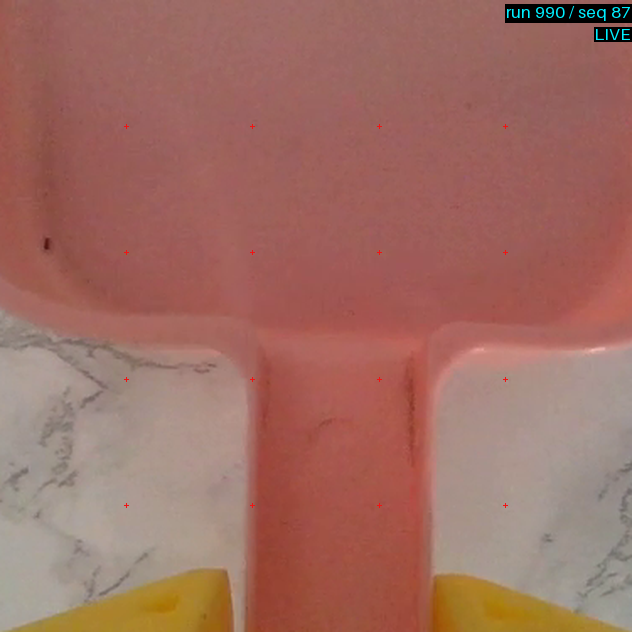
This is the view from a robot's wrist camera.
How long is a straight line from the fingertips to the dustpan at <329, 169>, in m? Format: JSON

{"answer_m": 0.084}

